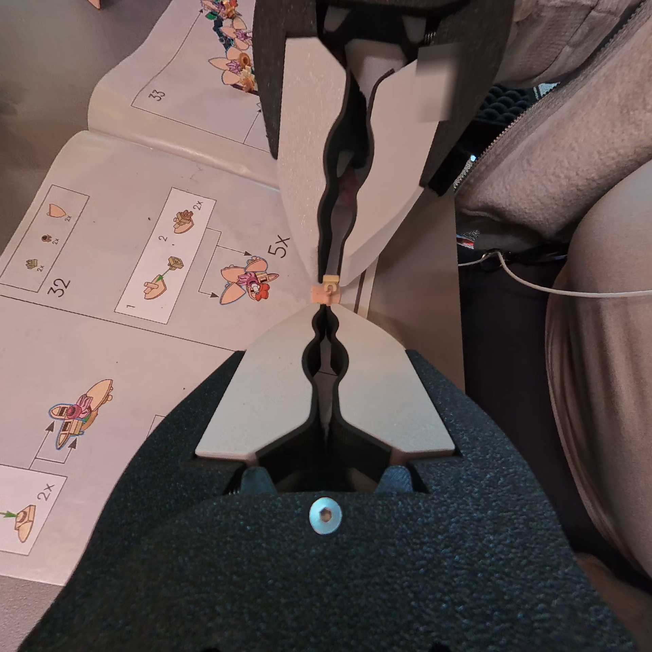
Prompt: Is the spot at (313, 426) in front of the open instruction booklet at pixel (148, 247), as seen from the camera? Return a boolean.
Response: True

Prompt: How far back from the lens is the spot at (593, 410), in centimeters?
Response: ~17.0 cm.

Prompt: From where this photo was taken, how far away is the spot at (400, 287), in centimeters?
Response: ~16.1 cm.

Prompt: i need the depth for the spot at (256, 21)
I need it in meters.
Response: ~0.104 m.

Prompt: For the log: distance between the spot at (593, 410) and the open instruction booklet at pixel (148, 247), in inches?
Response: ~10.9 in.

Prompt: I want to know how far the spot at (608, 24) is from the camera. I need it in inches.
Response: ~5.3 in.

